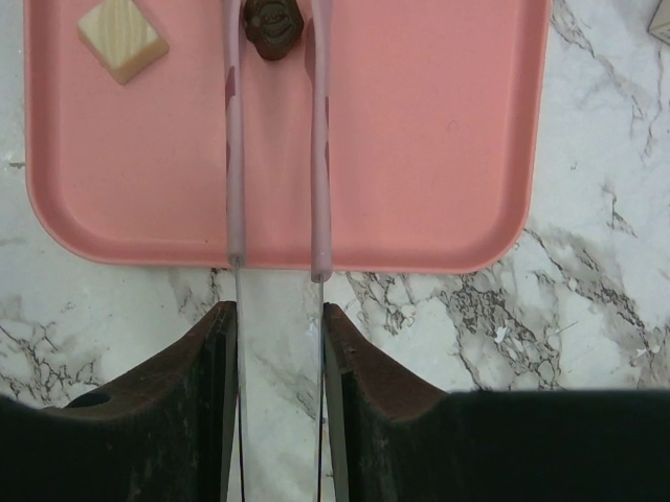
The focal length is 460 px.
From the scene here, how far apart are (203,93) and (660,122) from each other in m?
0.23

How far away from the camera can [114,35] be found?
170 mm

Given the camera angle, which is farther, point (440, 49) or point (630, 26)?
point (630, 26)

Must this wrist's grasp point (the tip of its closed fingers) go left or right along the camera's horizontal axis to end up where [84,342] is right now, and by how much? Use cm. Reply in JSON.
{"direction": "left", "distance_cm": 9.5}

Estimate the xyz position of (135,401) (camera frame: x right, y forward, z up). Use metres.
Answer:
(-0.031, 0.068, -0.023)

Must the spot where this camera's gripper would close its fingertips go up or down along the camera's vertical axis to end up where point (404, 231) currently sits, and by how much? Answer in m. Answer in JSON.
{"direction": "up", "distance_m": 0.029}

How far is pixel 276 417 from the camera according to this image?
0.22m

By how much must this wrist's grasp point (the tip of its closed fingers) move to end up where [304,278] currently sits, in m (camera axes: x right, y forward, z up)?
(0.003, 0.067, 0.007)

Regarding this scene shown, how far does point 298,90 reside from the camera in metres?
0.20

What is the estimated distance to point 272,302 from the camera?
213mm

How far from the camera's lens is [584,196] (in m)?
0.24

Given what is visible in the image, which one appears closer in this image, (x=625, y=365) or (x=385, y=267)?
(x=385, y=267)

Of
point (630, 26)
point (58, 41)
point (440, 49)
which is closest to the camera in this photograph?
point (58, 41)

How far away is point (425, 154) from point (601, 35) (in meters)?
0.11

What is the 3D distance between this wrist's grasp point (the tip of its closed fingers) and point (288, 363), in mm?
78

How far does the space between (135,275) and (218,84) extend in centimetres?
9.2

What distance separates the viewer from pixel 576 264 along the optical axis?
0.25 metres

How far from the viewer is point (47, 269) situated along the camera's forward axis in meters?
0.19

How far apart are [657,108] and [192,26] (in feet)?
0.77

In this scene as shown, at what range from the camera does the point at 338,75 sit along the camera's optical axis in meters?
0.20

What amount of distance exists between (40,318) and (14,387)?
34 mm

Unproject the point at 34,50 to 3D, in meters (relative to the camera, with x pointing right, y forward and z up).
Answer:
(-0.120, 0.171, 0.080)

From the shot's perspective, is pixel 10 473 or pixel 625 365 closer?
pixel 10 473

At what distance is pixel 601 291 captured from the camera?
0.25m

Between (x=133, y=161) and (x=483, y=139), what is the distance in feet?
0.53

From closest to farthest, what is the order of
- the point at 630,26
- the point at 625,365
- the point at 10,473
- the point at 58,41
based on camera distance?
the point at 10,473, the point at 58,41, the point at 630,26, the point at 625,365

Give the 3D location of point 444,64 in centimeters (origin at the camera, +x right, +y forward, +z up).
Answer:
(5.0, 21.6, 8.7)
